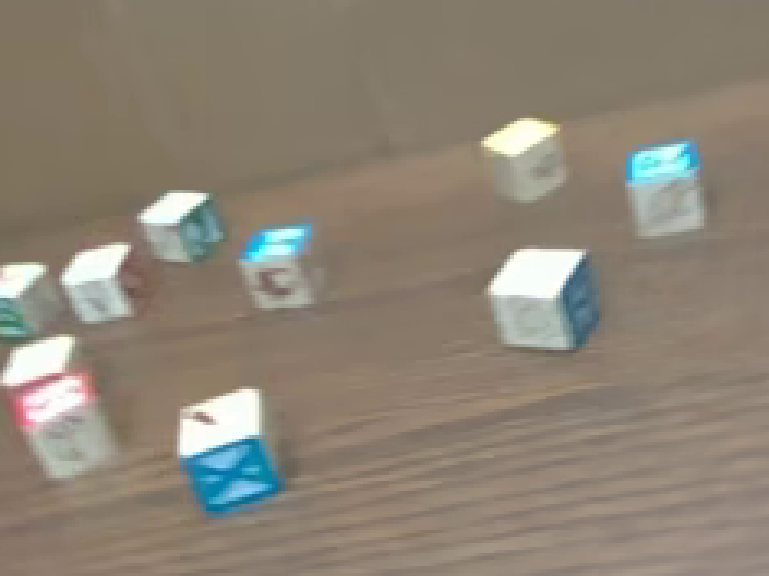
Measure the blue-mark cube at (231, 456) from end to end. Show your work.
Real size ≈ 4.1 cm
Opposite edges: (210, 400), (248, 501)
Size in the image = √((248 − 210)² + (501 − 400)²) = 108 px
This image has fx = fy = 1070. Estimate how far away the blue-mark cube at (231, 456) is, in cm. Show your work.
Depth = focal length × real size / size in the image = 1070 × 4.1 / 108 = 40.6 cm
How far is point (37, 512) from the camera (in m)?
0.45
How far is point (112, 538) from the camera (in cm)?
41.4
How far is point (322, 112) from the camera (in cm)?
66.0
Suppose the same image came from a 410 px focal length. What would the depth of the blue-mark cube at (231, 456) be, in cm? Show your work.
Depth = focal length × real size / size in the image = 410 × 4.1 / 108 = 15.6 cm
